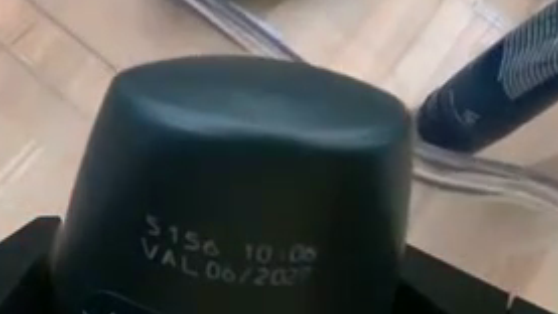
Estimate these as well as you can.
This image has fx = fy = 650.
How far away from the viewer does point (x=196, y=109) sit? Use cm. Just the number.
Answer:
7
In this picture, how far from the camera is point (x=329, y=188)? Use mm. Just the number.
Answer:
71
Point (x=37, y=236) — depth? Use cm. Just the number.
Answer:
9
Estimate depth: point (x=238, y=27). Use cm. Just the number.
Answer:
27
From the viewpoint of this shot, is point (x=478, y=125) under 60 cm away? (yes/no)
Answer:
Yes.
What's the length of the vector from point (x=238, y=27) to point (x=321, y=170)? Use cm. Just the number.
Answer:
21
